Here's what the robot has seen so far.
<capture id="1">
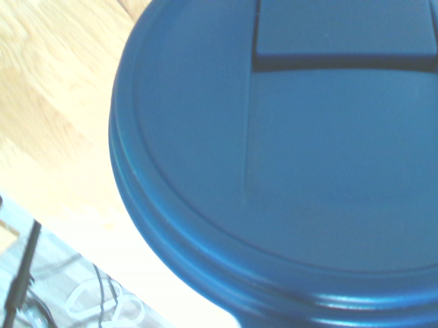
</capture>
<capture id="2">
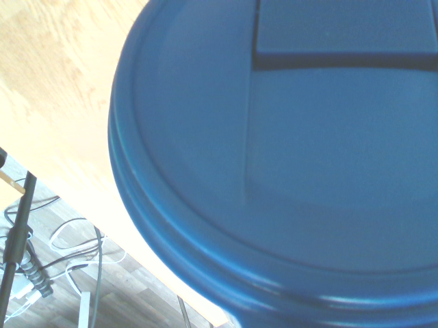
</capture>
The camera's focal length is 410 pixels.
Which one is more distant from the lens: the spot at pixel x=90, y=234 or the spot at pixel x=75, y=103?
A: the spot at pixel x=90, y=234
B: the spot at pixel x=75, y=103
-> A
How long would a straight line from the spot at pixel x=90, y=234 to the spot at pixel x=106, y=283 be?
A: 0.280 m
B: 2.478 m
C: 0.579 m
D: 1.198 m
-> A
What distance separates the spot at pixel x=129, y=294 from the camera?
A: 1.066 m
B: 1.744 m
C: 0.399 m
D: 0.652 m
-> B
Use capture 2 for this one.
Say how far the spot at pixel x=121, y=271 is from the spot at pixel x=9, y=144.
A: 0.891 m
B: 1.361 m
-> B
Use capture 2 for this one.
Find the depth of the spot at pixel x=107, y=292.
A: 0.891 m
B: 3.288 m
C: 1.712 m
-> C
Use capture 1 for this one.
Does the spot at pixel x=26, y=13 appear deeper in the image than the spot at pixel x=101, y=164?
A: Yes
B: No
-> B
